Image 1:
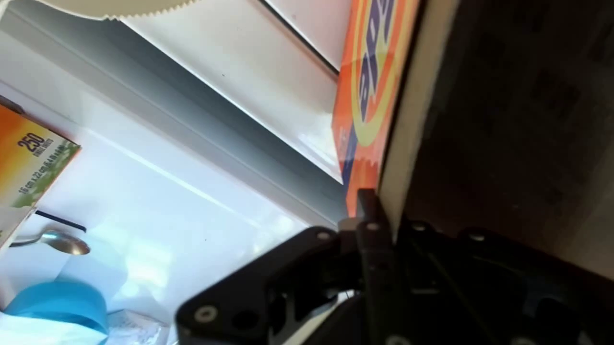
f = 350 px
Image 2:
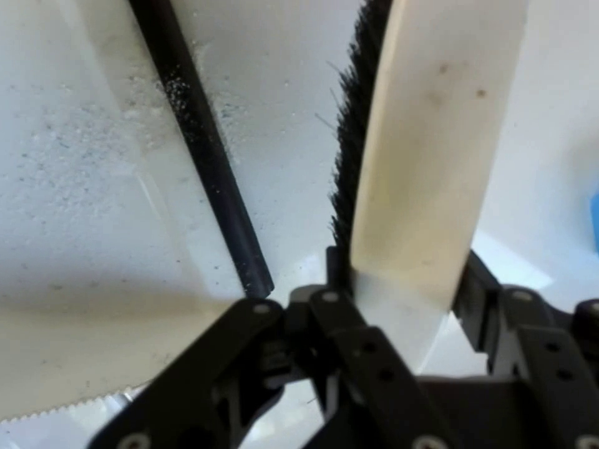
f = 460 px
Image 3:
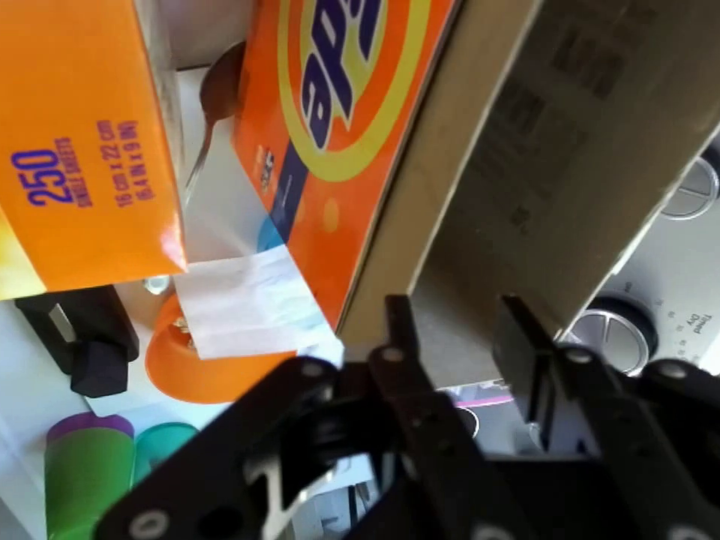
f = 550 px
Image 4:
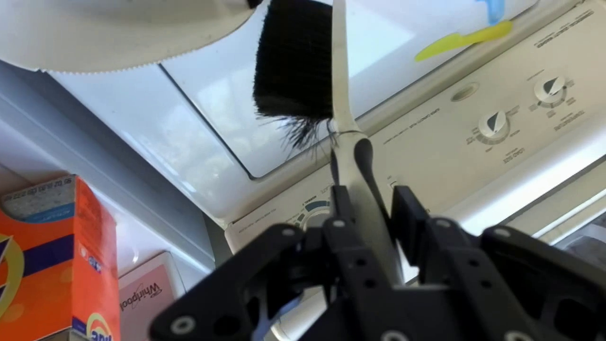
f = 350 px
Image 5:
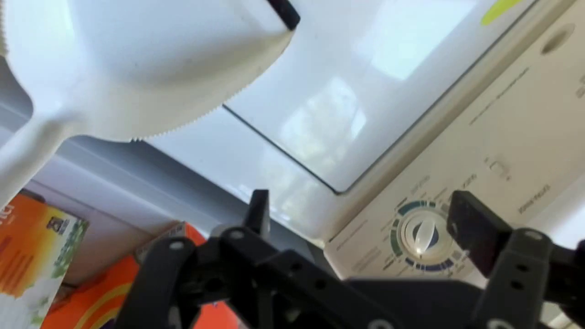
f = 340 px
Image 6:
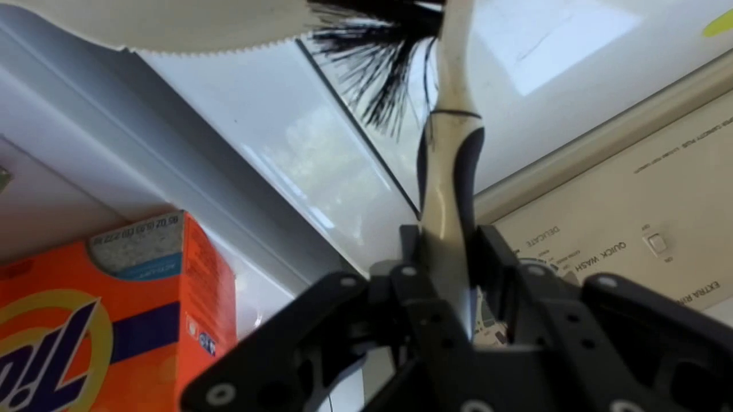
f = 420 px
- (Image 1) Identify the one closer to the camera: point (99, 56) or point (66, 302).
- Point (99, 56) is closer.
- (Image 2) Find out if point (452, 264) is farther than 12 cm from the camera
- yes
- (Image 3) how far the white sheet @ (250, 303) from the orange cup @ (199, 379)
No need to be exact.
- Looks like 10 cm.
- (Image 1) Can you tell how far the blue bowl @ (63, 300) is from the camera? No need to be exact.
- The blue bowl @ (63, 300) sits about 41 cm away.
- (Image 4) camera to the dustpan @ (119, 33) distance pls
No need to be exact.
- About 31 cm.
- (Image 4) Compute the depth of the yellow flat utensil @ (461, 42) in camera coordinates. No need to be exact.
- Around 50 cm.
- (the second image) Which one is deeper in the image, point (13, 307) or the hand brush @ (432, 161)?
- Point (13, 307) is further away.
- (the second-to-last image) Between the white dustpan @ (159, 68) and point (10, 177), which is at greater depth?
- The white dustpan @ (159, 68).
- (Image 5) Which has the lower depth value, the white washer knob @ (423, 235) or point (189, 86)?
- Point (189, 86) is closer to the camera.
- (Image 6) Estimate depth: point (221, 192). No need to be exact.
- Somewhere near 41 cm.
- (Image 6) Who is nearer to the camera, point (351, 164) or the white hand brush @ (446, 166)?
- The closer one is the white hand brush @ (446, 166).
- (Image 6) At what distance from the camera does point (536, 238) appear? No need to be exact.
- Estimated at 41 cm.
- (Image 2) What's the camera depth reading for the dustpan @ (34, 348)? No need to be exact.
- It's 25 cm away.
